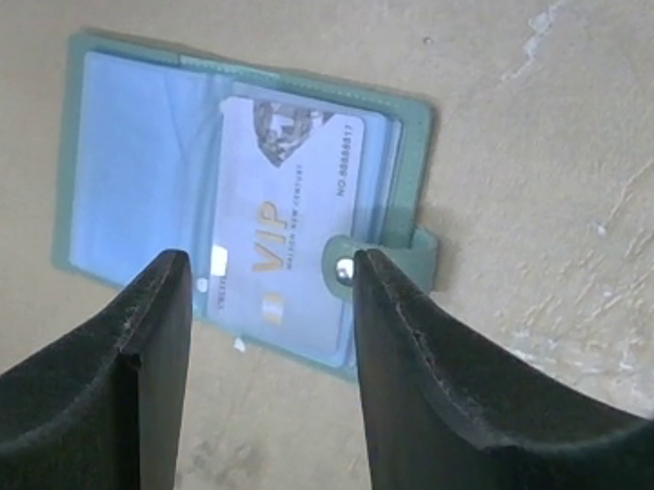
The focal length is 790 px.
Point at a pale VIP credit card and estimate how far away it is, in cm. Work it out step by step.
Position in the image: (287, 184)
Edges: (266, 339), (294, 106)
Size in the image = √((294 - 266)² + (339 - 106)²) = 235 px
Actual size ≈ 8.8 cm
Distance = focal length × actual size / size in the image = 790 × 8.8 / 235 = 29.6 cm
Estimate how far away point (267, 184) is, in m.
0.289
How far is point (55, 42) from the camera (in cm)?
34.0
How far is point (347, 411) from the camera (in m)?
0.292
